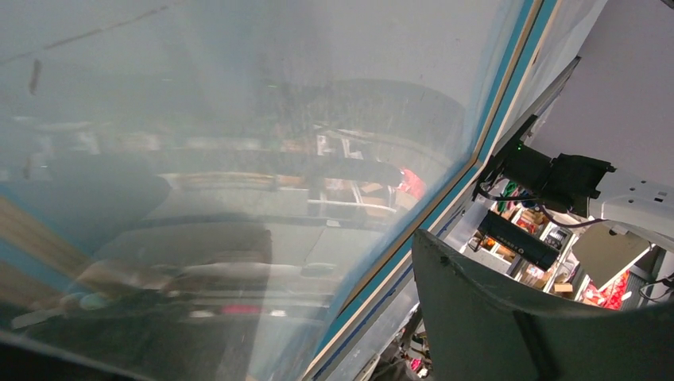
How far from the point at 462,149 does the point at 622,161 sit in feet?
2.09

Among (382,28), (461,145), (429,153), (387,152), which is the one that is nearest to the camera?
(382,28)

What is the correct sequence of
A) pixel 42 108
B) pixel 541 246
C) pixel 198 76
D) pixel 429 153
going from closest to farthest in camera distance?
pixel 42 108 < pixel 198 76 < pixel 429 153 < pixel 541 246

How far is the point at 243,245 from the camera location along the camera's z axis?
11.9 cm

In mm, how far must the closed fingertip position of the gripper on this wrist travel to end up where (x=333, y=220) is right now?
47

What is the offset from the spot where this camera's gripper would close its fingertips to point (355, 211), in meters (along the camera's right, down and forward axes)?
(0.012, -0.006, 0.066)

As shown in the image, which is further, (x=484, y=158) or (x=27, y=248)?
(x=484, y=158)

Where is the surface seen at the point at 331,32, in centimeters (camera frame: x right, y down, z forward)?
(-0.3, -5.3, 11.5)

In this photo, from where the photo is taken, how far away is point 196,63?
0.08m

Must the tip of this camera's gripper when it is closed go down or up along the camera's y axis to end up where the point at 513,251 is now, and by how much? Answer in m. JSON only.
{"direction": "down", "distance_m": 0.144}

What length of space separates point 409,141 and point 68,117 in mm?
186

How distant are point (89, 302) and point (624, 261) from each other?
132.3cm

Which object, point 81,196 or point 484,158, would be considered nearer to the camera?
point 81,196

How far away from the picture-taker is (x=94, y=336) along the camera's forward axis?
0.05 m

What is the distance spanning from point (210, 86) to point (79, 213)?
0.04 metres

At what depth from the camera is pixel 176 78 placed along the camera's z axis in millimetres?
82

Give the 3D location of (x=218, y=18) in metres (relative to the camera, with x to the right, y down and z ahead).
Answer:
(-0.029, -0.042, 0.082)

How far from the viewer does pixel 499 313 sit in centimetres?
6.5

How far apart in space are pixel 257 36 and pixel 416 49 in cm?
9.6

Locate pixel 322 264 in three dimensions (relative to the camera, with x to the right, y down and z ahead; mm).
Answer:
(-11, 47, 219)

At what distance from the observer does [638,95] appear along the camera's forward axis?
66.4 centimetres

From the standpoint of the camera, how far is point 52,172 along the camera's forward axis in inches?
2.82

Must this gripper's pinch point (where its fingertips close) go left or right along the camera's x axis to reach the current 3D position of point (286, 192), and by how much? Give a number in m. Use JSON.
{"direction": "left", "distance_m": 0.021}

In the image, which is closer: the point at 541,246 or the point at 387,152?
the point at 387,152

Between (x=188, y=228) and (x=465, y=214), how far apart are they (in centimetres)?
57.2

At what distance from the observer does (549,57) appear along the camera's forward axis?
0.43 m

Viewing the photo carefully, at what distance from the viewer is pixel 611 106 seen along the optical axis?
70.7 cm
